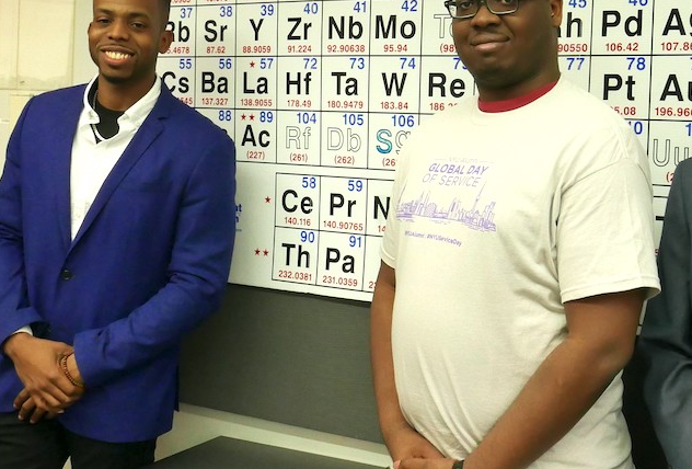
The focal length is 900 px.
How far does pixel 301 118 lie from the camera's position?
2223mm

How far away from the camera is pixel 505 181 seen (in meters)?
1.46

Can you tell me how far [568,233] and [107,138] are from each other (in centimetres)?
114

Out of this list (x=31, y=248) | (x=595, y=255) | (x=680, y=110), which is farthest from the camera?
(x=31, y=248)

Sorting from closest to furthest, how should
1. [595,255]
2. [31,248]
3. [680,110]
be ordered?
[595,255] → [680,110] → [31,248]

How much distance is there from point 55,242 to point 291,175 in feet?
1.91

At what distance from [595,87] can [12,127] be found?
1.78 metres

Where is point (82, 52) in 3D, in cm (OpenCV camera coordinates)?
(-76, -53, 258)

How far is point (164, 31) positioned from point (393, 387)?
3.50 feet

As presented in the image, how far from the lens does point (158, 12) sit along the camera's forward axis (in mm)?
2102

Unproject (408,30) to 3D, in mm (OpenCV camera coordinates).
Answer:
(146, -475, 2049)

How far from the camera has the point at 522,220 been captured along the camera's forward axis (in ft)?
4.70

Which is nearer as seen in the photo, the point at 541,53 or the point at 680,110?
the point at 541,53

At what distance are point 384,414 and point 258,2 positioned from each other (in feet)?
3.75

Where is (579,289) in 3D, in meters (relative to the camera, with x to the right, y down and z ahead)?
(0.36, 0.08, 1.39)

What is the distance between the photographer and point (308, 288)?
7.37ft

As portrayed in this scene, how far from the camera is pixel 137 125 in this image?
207 centimetres

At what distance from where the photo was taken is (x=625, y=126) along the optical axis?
147 centimetres

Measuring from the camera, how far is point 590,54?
187 centimetres

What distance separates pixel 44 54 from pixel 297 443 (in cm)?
135

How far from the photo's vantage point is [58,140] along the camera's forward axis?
209 cm

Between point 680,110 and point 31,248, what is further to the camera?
point 31,248

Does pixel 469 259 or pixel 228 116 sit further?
pixel 228 116
